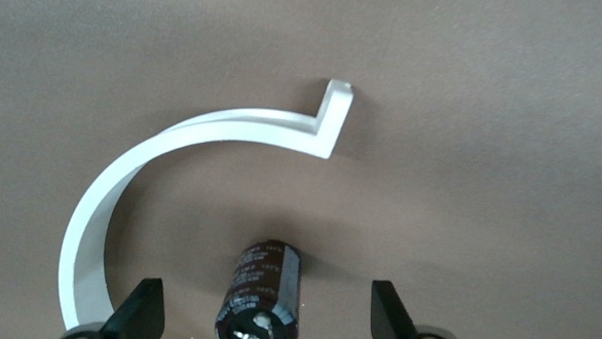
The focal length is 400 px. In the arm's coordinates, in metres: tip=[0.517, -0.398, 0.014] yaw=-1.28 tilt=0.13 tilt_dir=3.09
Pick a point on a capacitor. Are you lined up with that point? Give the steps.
Capacitor: pixel (258, 316)
Where the gripper would land: (266, 307)
Offset right in the picture ~ -0.001 m
Offset up in the picture ~ 0.012 m, ignoring height (the point only appears below the landing spot because of the viewpoint)
Picture right, in the arm's axes = (cos(yaw), sin(yaw)) = (cos(-1.28), sin(-1.28)) = (0.287, -0.958)
Picture up, in the arm's axes = (-sin(yaw), cos(yaw)) = (0.958, 0.287)
Move = offset right * picture right + offset up * picture up = -0.001 * (0.287, -0.958) + 0.012 * (0.958, 0.287) = (0.011, 0.004) m
Goal = tip + move = (0.517, -0.398) + (0.011, 0.004) = (0.528, -0.394) m
Distance to move = sqrt(0.011**2 + 0.004**2) = 0.012 m
Lined up (within 0.02 m)? 0.012 < 0.02, so yes
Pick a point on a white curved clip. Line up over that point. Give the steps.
White curved clip: pixel (312, 136)
Where the gripper would land: (266, 307)
Offset right in the picture ~ 0.019 m
Offset up in the picture ~ 0.073 m
Picture right, in the arm's axes = (cos(yaw), sin(yaw)) = (cos(-1.28), sin(-1.28)) = (0.287, -0.958)
Picture up, in the arm's axes = (-sin(yaw), cos(yaw)) = (0.958, 0.287)
Move = offset right * picture right + offset up * picture up = 0.019 * (0.287, -0.958) + 0.073 * (0.958, 0.287) = (0.075, 0.003) m
Goal = tip + move = (0.517, -0.398) + (0.075, 0.003) = (0.592, -0.395) m
Distance to move = sqrt(0.075**2 + 0.003**2) = 0.075 m
Lined up to begin with (within 0.02 m)? 0.075 >= 0.02, so no
